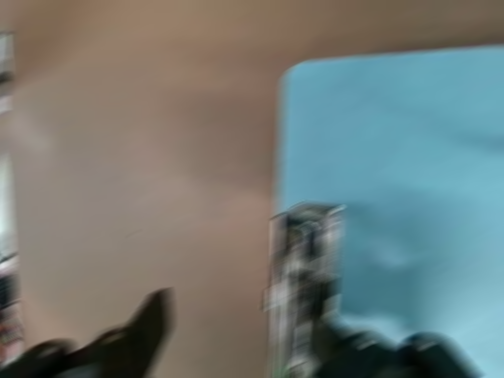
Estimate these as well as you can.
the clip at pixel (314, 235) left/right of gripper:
Right
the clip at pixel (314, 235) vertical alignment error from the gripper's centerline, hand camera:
0.037 m up
